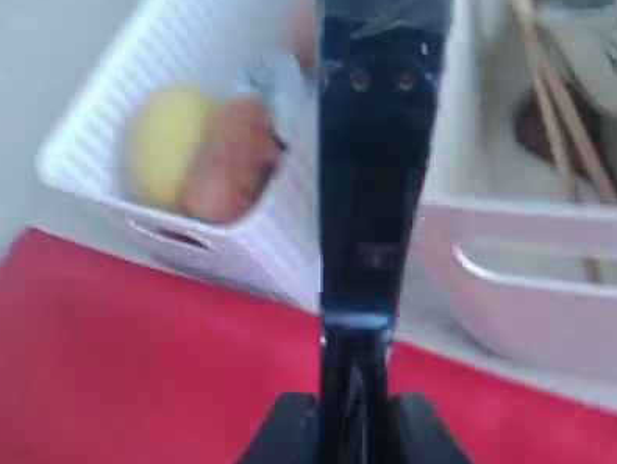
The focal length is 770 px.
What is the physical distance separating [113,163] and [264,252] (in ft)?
0.45

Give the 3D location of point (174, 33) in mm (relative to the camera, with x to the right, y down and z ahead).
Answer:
(-79, -118, 464)

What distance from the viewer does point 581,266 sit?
0.35m

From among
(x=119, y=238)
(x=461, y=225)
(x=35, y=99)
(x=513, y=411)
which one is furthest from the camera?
(x=35, y=99)

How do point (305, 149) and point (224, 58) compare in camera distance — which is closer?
point (305, 149)

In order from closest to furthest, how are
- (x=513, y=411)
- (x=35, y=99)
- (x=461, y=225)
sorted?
(x=461, y=225), (x=513, y=411), (x=35, y=99)

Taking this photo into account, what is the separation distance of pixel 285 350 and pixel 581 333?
156mm

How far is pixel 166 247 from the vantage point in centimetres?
41.3

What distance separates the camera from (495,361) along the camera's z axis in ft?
1.15

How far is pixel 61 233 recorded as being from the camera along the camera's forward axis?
0.52 metres

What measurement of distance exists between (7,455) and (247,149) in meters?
0.21

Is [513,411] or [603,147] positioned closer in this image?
[513,411]

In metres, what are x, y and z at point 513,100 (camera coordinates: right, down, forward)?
(0.112, -0.072, 0.417)

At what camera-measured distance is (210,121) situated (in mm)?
408

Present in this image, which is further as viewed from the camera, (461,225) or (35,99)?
(35,99)

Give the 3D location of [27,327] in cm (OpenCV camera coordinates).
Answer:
(-16.7, 5.7, 47.0)

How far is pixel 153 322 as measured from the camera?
43.5 centimetres

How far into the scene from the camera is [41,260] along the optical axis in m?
0.49

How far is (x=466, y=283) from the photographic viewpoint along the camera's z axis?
0.926 ft

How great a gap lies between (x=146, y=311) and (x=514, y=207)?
0.894 feet

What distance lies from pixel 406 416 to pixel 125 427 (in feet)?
1.09

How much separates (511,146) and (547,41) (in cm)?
7.4

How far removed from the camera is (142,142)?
16.01 inches
